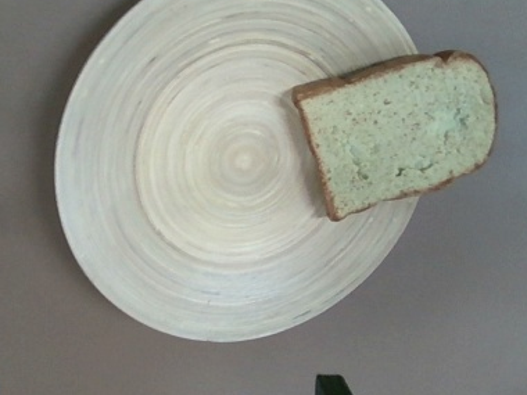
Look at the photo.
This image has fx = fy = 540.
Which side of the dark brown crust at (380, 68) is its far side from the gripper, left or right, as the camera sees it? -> right
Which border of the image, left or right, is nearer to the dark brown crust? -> right
